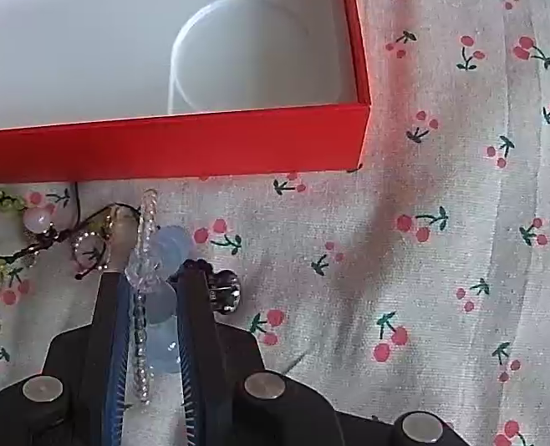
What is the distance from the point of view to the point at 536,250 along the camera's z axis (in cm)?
18.0

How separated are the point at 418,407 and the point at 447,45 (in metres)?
0.142

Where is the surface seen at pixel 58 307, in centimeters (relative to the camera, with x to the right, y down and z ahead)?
(-8.9, 3.8, 20.0)

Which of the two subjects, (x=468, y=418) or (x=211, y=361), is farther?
(x=468, y=418)

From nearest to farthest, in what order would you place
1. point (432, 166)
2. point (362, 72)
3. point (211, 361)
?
1. point (211, 361)
2. point (362, 72)
3. point (432, 166)

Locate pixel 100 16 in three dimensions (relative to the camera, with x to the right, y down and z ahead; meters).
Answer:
(-0.068, -0.083, 0.184)

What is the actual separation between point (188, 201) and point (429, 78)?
111mm

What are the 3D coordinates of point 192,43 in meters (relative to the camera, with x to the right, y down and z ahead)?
(-0.029, -0.066, 0.181)

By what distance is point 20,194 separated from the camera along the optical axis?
0.213m

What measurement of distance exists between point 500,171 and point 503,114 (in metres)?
0.023

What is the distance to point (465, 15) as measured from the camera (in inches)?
7.99

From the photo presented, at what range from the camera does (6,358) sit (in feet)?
0.639

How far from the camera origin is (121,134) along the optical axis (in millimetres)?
157

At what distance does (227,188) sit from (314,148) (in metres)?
0.044

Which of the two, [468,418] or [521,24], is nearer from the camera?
[468,418]

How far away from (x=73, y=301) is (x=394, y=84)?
160 mm

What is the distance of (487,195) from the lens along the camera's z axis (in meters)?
0.186

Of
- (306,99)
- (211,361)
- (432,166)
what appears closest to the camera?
(211,361)

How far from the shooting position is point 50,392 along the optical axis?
0.247 ft

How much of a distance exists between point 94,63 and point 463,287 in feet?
0.536

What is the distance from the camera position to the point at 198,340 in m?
0.093

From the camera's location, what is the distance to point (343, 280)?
191mm

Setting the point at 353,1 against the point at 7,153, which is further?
the point at 7,153
